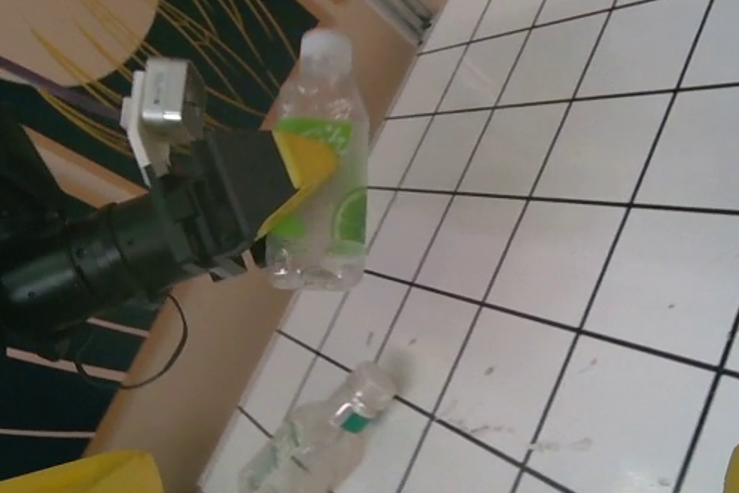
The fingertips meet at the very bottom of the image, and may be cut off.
is the white cap at (321, 43) left of the jaws Answer: Yes
How far does the arm still need to advance before the fingertips are even with the green label at (334, 133)? No need to be exact. Answer: 27 cm
Is it an upward or downward move in the gripper's image to point at the white cap at (321, 43)? Answer: Up
I need the approach-axis distance from the fingertips to the white cap at (321, 43). No need to be exact. Answer: 32 cm
